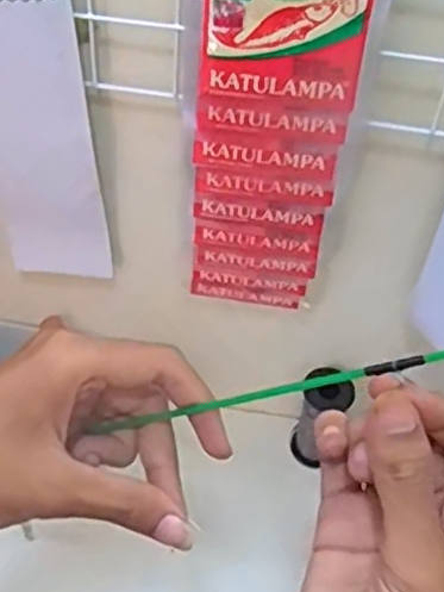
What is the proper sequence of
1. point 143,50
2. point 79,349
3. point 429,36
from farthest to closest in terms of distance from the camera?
point 143,50
point 429,36
point 79,349

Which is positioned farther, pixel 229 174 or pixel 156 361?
pixel 229 174

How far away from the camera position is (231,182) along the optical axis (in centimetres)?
55.5

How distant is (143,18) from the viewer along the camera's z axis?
0.49 m

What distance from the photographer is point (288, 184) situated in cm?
54.9

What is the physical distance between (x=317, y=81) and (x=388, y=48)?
0.05m

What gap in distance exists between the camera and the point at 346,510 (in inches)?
12.79

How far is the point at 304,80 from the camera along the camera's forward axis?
1.543 feet

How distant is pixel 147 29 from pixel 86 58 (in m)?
0.05

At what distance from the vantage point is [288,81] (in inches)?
18.57

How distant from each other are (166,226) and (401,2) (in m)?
0.29

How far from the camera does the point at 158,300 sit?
2.398ft

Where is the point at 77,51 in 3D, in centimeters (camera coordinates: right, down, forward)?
(-9.7, -16.4, 49.9)

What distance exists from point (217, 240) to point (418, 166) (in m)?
0.17

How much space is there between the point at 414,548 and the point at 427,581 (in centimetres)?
1.1

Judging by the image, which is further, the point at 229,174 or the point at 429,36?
the point at 229,174

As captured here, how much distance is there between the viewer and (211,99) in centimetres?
49.3

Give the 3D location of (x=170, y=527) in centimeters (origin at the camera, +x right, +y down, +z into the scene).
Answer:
(-2.1, 9.3, 33.1)

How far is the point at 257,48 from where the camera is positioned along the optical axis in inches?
18.07

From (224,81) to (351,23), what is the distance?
0.09m

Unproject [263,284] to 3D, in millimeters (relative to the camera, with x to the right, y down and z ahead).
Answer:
(35, -12, 668)

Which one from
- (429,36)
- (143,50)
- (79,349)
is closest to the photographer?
(79,349)
